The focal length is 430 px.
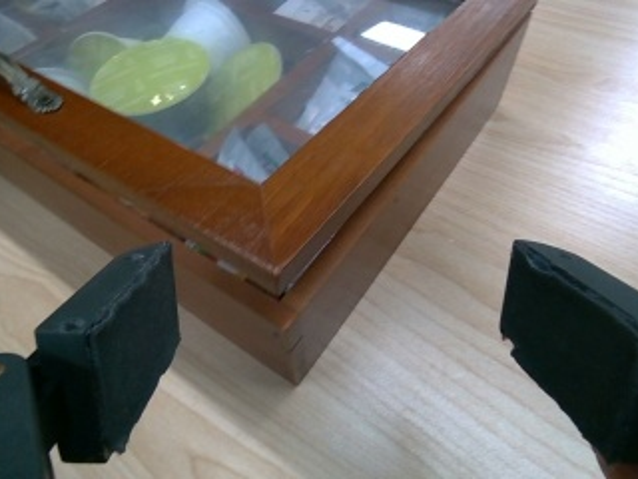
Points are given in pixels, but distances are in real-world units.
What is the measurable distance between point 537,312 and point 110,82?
0.607ft

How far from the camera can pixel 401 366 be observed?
0.164 metres

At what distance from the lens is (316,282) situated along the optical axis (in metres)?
0.127

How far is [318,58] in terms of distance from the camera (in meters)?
0.191

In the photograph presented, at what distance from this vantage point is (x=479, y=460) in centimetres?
14.5

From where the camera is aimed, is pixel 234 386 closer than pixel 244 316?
No

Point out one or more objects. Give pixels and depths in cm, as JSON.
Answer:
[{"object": "handle", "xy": [36, 96], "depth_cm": 15.2}, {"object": "box", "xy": [282, 300], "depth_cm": 12.3}]

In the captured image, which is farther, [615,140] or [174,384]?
[615,140]

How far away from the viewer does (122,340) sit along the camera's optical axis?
6.8cm

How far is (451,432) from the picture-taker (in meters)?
0.150

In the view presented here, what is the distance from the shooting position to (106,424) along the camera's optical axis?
0.064 metres

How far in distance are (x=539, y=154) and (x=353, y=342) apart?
0.140 m

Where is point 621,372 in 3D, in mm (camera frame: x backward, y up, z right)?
(-66, -20, 45)

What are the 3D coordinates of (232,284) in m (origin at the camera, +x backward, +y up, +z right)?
(-0.127, -0.013, -0.026)

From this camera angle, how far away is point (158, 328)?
81 millimetres

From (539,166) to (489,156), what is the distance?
24 mm

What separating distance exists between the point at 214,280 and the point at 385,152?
0.066 meters

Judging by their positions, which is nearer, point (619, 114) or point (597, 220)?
point (597, 220)
